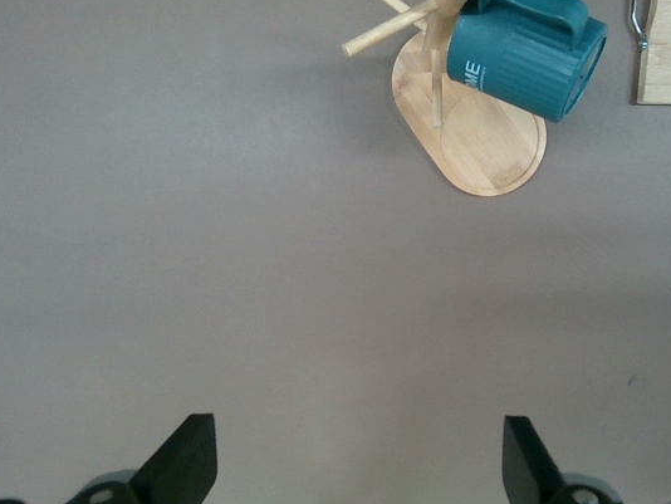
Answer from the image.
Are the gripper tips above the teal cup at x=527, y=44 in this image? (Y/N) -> N.
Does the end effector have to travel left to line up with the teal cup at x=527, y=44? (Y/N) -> N
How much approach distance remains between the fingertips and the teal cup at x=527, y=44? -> 193 millimetres in the pointing direction.
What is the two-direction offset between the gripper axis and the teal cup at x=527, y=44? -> You'd move 106 millimetres right and 197 millimetres up.
